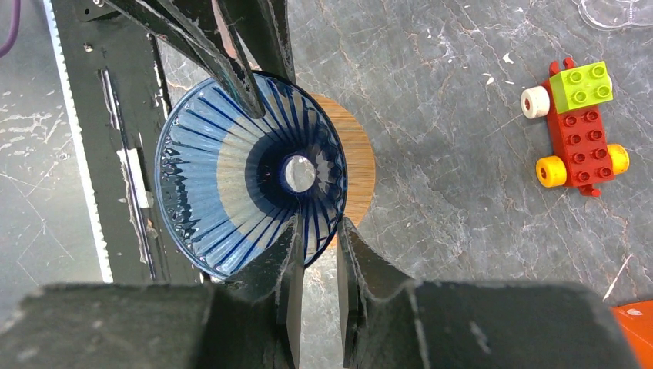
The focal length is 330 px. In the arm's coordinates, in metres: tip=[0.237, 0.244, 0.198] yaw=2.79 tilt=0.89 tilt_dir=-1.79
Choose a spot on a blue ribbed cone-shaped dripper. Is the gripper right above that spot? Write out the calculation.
Blue ribbed cone-shaped dripper: pixel (250, 171)
Going straight down, the gripper lands at: (321, 222)
Gap right in the image ~ -0.050 m
Gap up in the image ~ 0.025 m
Image right, in the arm's axes = (cos(yaw), sin(yaw)) = (cos(2.79), sin(2.79)) = (-0.939, 0.344)
Image up, in the arm's axes = (-sin(yaw), cos(yaw)) = (-0.344, -0.939)
Move = gap right * image right + gap up * image up = -0.050 * (-0.939, 0.344) + 0.025 * (-0.344, -0.939) = (0.038, -0.041) m
New position = tip + move = (0.237, 0.244) + (0.038, -0.041) = (0.275, 0.203) m
Distance to move = sqrt(0.038**2 + (-0.041)**2) = 0.056 m
Lined up (within 0.02 m)? 0.056 >= 0.02, so no
